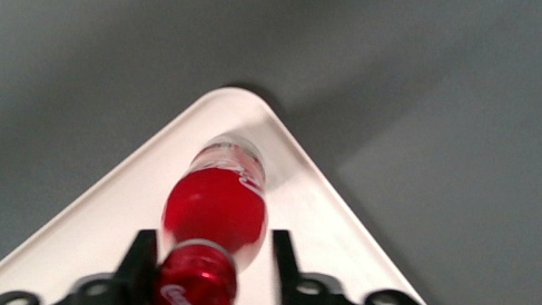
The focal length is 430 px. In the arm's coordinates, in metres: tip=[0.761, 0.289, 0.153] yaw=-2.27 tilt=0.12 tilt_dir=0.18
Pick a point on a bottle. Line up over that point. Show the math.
Bottle: pixel (214, 216)
Where the gripper would land: (208, 252)
Error right in the image: about 0.002 m
Error up in the image: about 0.011 m
Image right, in the arm's axes = (cos(yaw), sin(yaw)) = (cos(-2.27), sin(-2.27)) = (-0.644, -0.765)
Image up, in the arm's axes = (-sin(yaw), cos(yaw)) = (0.765, -0.644)
Move = error right * image right + error up * image up = 0.002 * (-0.644, -0.765) + 0.011 * (0.765, -0.644) = (0.007, -0.009) m
Goal = tip + move = (0.761, 0.289) + (0.007, -0.009) = (0.768, 0.280) m
Distance to move = sqrt(0.007^2 + (-0.009)^2) = 0.011 m
Lined up already (within 0.02 m)? 0.011 < 0.02, so yes
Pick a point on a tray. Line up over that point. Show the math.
Tray: pixel (75, 251)
Where the gripper would land: (208, 252)
Error right in the image: about -0.127 m
Error up in the image: about -0.061 m
Image right, in the arm's axes = (cos(yaw), sin(yaw)) = (cos(-2.27), sin(-2.27)) = (-0.644, -0.765)
Image up, in the arm's axes = (-sin(yaw), cos(yaw)) = (0.765, -0.644)
Move = error right * image right + error up * image up = -0.127 * (-0.644, -0.765) + (-0.061) * (0.765, -0.644) = (0.035, 0.136) m
Goal = tip + move = (0.761, 0.289) + (0.035, 0.136) = (0.796, 0.425) m
Distance to move = sqrt(0.035^2 + 0.136^2) = 0.140 m
Lined up already (within 0.02 m)? 0.140 >= 0.02, so no
